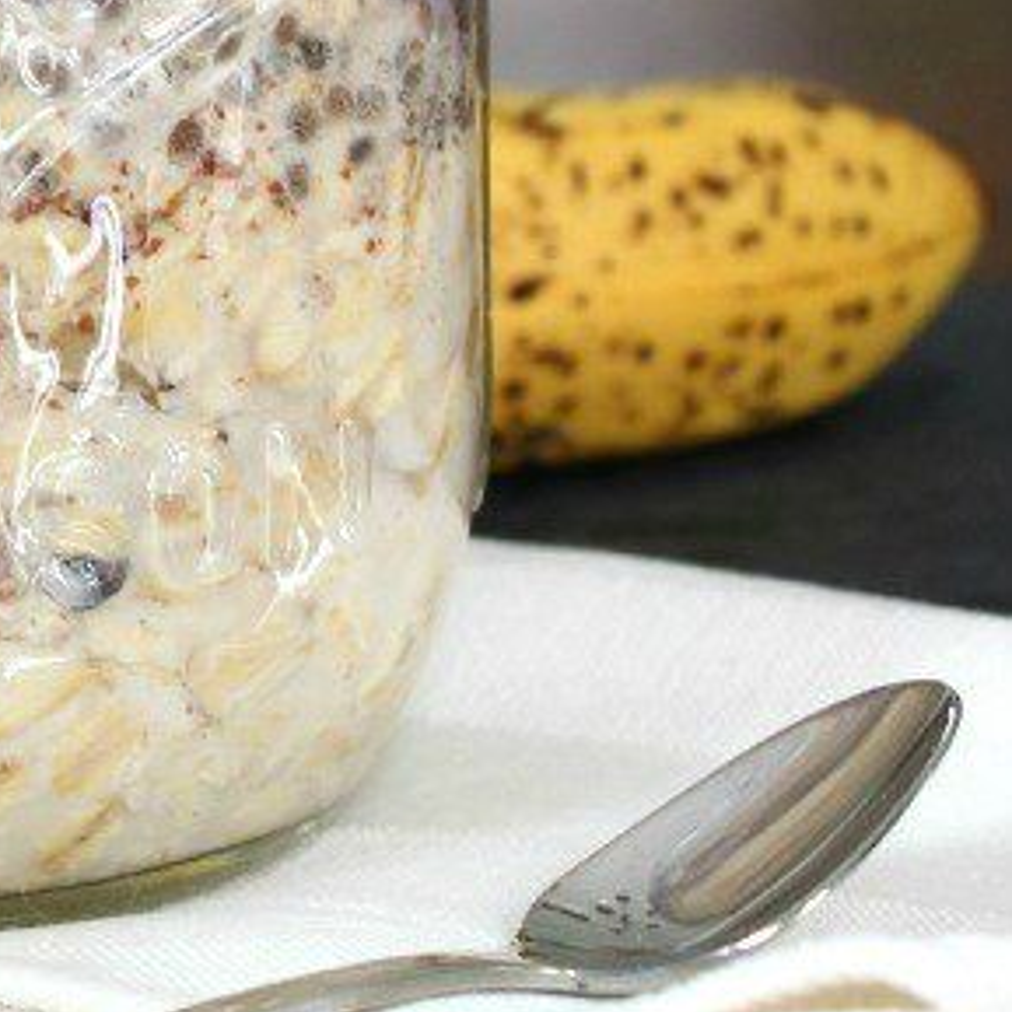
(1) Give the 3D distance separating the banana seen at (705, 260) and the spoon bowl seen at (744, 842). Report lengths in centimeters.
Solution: 9.3 centimeters
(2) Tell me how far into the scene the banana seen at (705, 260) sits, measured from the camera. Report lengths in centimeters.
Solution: 50.7 centimeters
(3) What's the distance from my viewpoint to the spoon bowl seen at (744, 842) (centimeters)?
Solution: 42.2 centimeters
